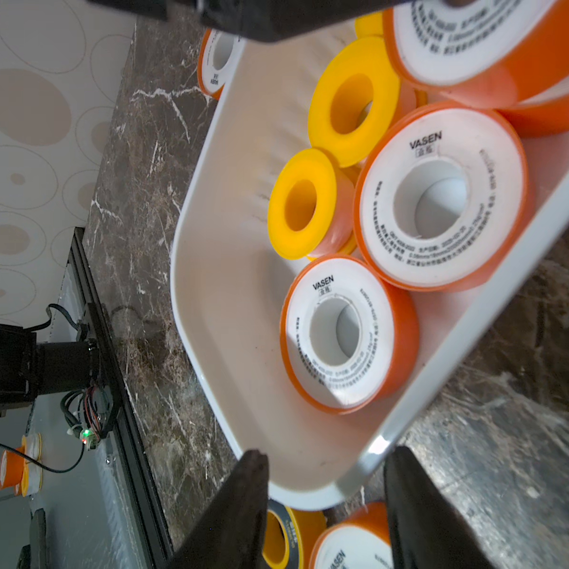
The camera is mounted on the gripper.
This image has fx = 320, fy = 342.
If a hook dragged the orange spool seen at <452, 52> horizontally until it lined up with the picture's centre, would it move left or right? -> Left
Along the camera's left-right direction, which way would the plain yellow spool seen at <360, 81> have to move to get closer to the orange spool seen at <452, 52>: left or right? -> Right
